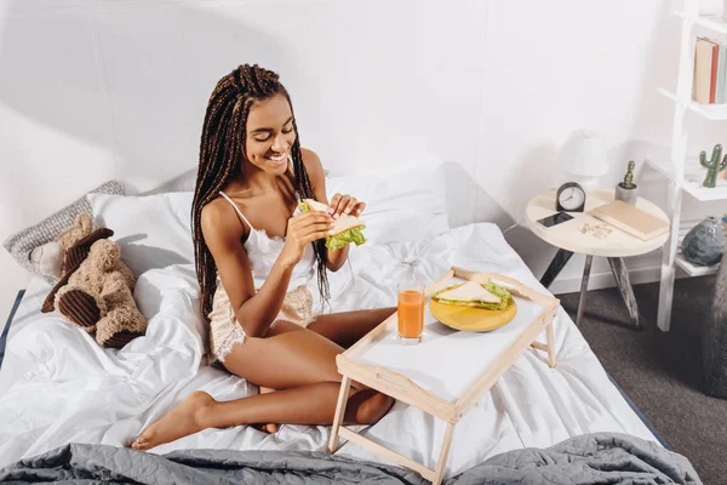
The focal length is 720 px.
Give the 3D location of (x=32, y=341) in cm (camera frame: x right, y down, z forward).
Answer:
(-94, 28, 204)

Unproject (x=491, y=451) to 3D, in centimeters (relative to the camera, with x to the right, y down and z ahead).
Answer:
(31, 51, 175)

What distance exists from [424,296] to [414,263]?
53cm

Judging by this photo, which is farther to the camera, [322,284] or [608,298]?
[608,298]

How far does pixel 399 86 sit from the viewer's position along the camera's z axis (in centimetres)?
268

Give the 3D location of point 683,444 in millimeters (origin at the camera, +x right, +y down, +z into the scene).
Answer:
(1048, 660, 2354)

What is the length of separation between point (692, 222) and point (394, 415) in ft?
6.48

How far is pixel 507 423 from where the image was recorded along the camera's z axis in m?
1.83

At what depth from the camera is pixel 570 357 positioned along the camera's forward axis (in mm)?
2119

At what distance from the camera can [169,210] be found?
2500 mm

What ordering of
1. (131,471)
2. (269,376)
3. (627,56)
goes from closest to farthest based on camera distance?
(131,471) → (269,376) → (627,56)

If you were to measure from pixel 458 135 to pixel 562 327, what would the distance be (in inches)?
36.4

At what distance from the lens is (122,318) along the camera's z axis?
2.08 metres

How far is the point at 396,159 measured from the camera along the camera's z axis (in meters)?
2.81

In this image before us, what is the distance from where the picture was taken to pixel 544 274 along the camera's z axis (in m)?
3.00

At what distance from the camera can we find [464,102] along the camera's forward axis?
2.77 meters

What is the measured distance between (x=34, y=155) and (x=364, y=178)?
1.17m

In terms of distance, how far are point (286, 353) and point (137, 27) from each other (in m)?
1.24

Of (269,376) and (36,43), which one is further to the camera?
(36,43)

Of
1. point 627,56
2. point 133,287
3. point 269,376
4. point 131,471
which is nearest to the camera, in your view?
point 131,471

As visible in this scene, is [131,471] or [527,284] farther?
[527,284]

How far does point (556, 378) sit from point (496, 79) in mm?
1250

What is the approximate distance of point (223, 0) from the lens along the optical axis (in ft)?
7.95
